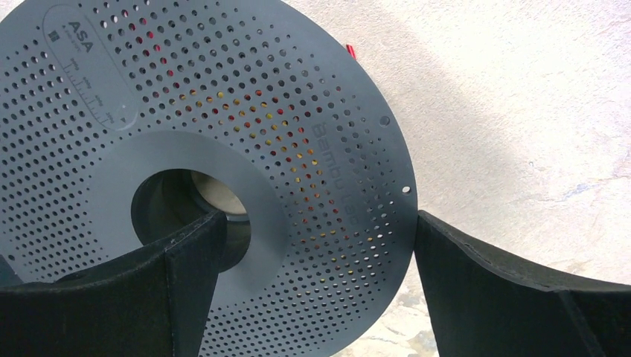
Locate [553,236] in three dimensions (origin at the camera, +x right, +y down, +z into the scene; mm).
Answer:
(152, 35, 210)

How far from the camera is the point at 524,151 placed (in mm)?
188

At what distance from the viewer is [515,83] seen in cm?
17.4

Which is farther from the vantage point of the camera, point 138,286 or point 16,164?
point 16,164

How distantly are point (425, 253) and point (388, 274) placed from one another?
0.075 ft

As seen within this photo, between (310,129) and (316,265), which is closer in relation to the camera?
(310,129)

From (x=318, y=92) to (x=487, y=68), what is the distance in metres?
0.110

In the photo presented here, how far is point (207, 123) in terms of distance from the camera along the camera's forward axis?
0.408ft

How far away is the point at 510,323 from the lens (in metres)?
0.072

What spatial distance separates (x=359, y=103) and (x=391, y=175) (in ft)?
0.101

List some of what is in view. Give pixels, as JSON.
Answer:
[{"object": "cables", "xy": [314, 162]}]

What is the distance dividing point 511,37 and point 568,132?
2.59 inches

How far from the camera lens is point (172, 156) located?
13.1 centimetres

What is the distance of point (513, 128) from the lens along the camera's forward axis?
0.602 ft

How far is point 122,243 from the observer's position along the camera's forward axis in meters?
0.147

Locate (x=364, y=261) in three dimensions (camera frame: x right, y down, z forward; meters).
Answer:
(0.019, 0.034, 0.143)

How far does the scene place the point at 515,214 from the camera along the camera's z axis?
0.205 metres

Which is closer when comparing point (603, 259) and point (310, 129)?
point (310, 129)
